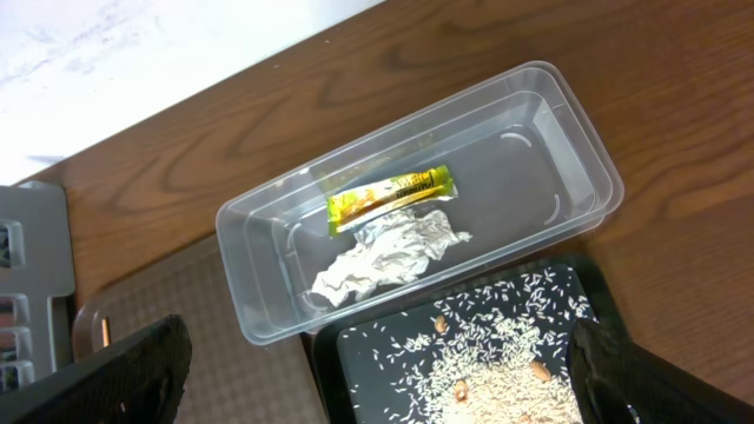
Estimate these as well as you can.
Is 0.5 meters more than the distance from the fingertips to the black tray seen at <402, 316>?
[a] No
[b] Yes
b

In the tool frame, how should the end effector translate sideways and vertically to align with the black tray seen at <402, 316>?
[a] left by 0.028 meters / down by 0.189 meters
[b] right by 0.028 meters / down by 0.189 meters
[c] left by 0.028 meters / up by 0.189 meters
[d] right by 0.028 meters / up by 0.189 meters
b

